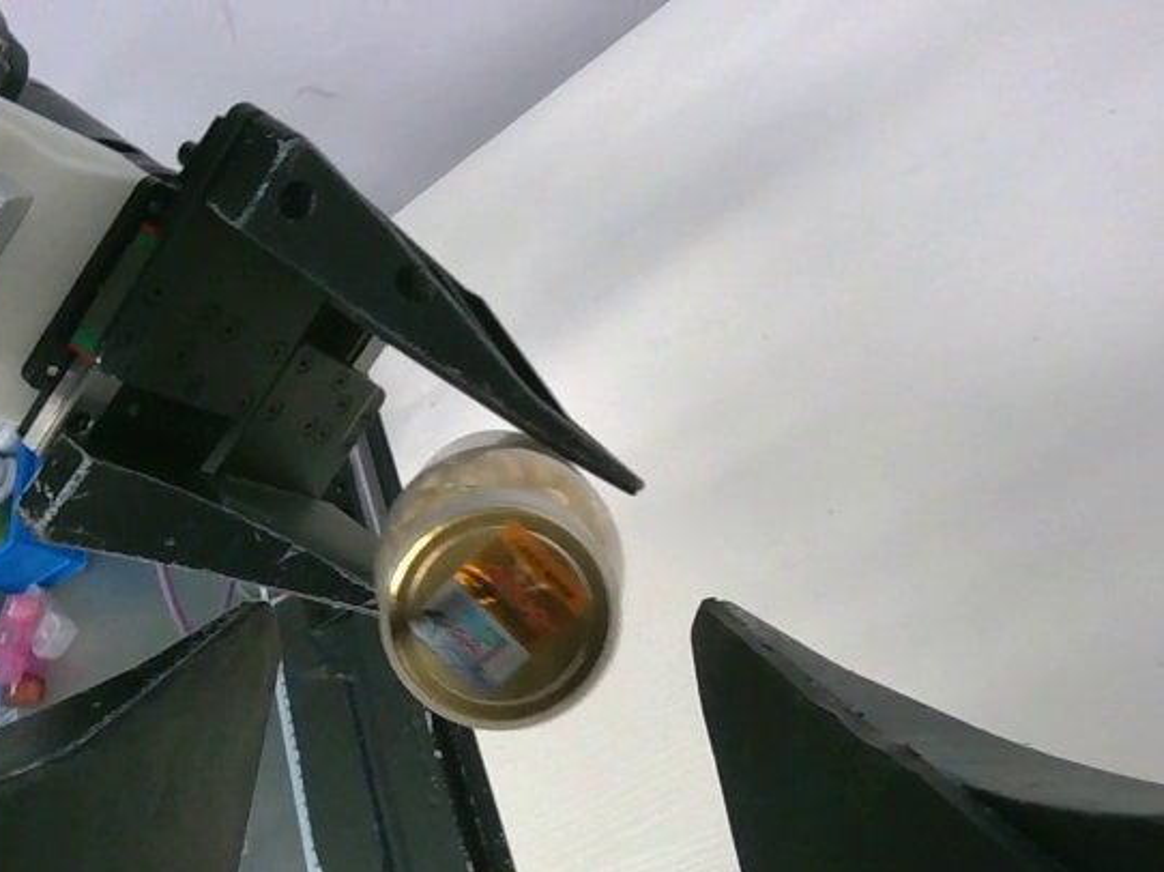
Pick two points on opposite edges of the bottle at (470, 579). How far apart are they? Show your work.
Physical size ≈ 4.1 cm
Edges: (376, 579), (621, 579)
Size in pixels = 621 − 376 = 245 px
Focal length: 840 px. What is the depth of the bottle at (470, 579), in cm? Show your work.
Distance = focal length × physical size ÷ size in pixels = 840 × 4.1 ÷ 245 = 14.1 cm
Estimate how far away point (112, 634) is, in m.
0.812
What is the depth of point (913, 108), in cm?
55.4
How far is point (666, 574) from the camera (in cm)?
53.5
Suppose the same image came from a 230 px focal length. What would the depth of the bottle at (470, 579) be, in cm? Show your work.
Distance = focal length × physical size ÷ size in pixels = 230 × 4.1 ÷ 245 = 3.8 cm
